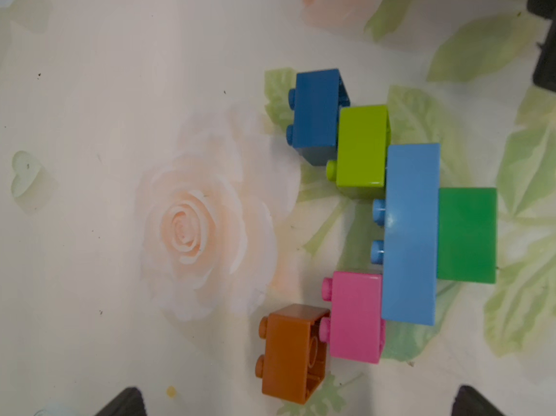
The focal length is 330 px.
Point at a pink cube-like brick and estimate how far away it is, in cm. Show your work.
Location: (352, 332)
Opposite edges: (350, 359), (355, 273)
Size in the image = √((355 − 350)² + (359 − 273)²) = 86 px
Real size ≈ 3.3 cm
Depth = focal length × real size ÷ size in the image = 330 × 3.3 ÷ 86 = 12.7 cm
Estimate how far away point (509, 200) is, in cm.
14.3
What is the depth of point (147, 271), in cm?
20.5
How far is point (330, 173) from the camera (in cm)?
14.2
